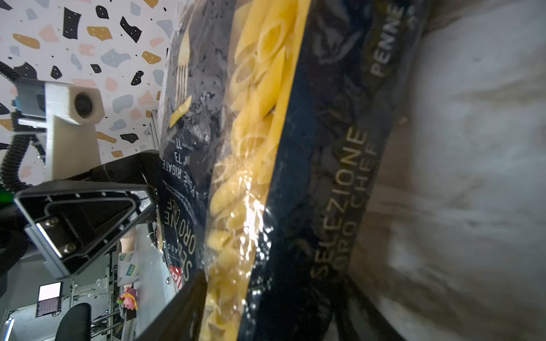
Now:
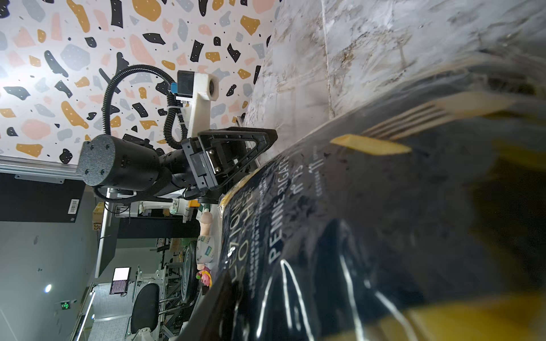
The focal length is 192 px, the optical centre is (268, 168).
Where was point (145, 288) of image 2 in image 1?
[73, 310]
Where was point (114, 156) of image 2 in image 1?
out of view
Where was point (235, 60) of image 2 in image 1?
[136, 40]
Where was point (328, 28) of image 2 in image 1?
hidden
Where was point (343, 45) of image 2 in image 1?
hidden
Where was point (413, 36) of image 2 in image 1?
hidden
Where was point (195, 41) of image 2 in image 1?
[66, 9]
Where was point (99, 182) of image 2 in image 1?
out of view
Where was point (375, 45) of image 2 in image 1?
hidden
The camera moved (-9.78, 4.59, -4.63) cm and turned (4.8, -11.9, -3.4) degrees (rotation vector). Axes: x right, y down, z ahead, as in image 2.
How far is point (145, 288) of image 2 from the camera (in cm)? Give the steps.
Match in image 1: (73, 310)
Lens distortion: small, but non-square pixels can throw off triangulation
Estimated depth ~ 127.3 cm
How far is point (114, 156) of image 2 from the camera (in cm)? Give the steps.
Match in image 1: out of view, so can't triangulate
Estimated depth ~ 20.8 cm
